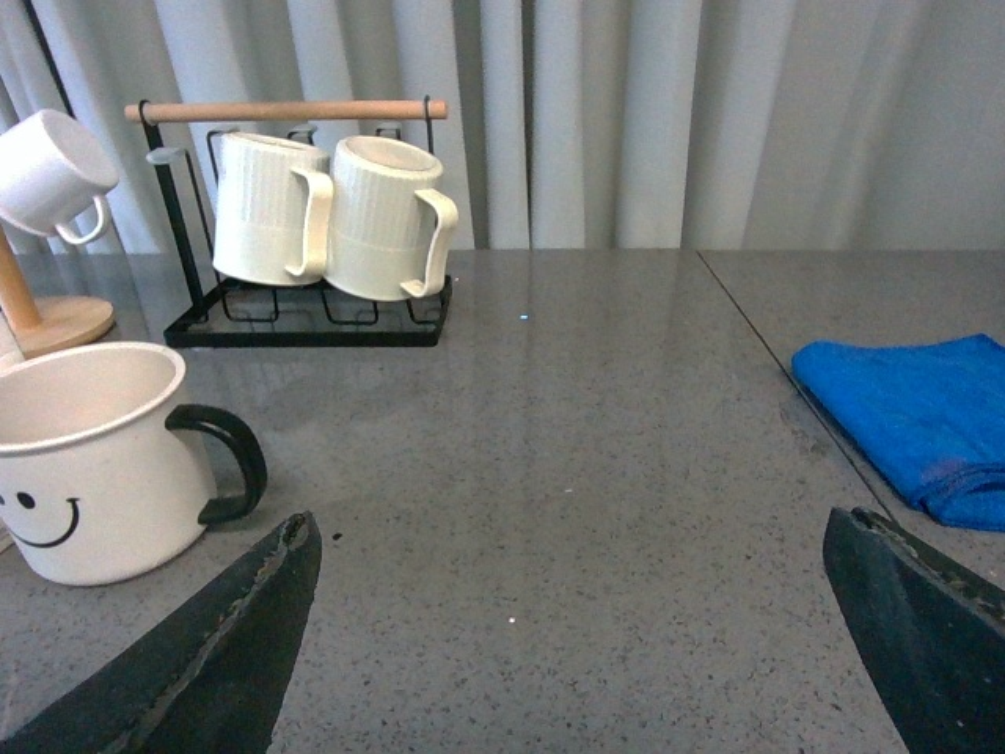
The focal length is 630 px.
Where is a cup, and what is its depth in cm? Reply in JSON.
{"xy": [99, 456], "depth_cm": 25.8}
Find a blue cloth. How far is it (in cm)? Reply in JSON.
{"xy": [919, 415], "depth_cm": 37.4}
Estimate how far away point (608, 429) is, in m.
0.40
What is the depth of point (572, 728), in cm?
23.4
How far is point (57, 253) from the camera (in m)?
0.74
